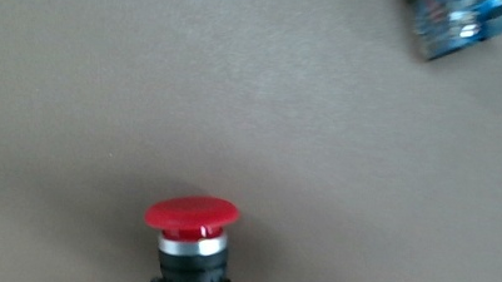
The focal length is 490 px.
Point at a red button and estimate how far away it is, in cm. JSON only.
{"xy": [185, 218], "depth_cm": 19.0}
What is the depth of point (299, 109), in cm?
21.1
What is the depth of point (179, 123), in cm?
21.4
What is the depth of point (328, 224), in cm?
21.9
